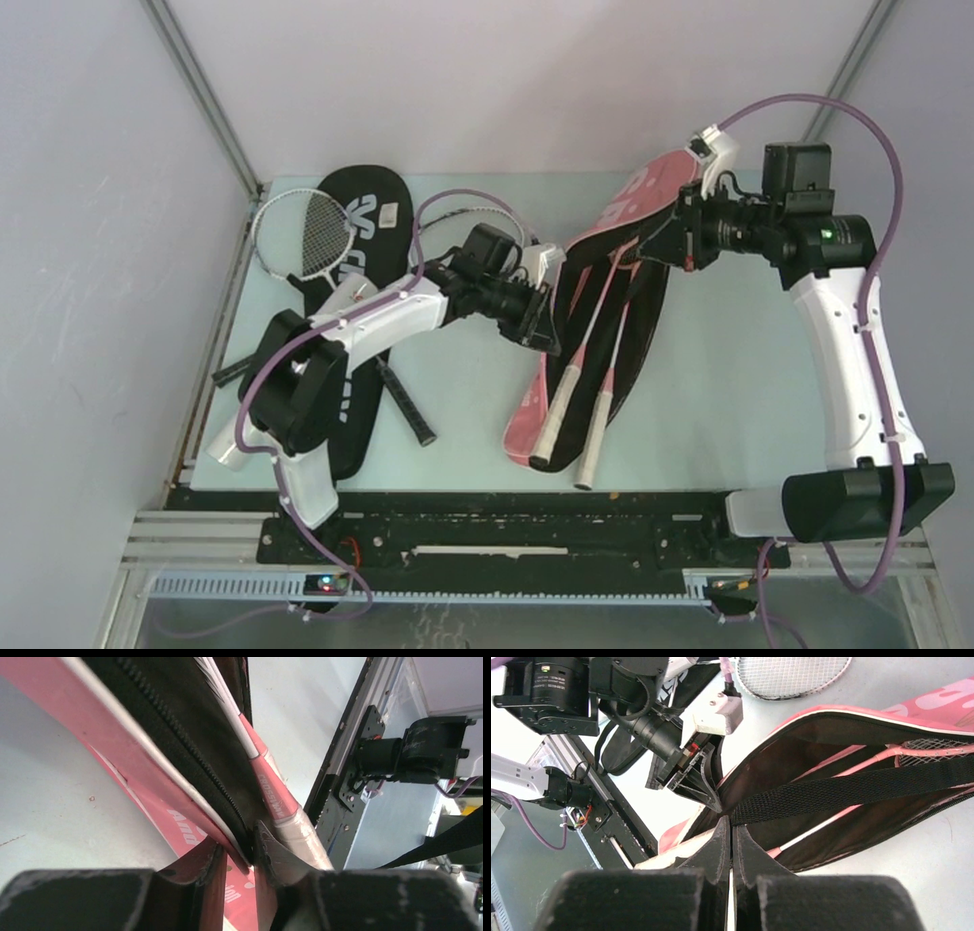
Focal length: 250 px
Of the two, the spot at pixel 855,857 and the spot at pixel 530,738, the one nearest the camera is the spot at pixel 855,857.
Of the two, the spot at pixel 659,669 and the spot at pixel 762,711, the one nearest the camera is the spot at pixel 659,669.
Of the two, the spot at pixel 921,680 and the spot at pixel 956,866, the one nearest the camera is the spot at pixel 956,866.
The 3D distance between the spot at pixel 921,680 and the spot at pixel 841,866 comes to 345 mm.
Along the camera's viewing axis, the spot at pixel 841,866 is 411 mm out.
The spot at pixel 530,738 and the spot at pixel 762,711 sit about 739 mm from each other.
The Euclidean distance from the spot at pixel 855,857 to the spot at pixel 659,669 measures 393 mm.
